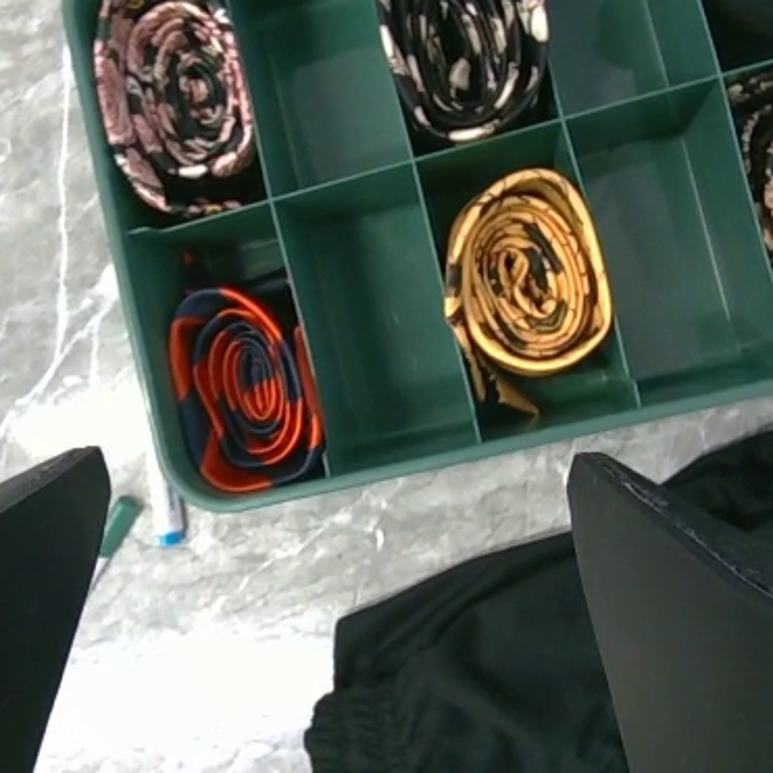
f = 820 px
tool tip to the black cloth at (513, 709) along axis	3 centimeters.
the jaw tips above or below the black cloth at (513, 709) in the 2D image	Above.
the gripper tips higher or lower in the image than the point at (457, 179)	Lower.
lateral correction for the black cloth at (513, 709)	Right by 7 centimeters.
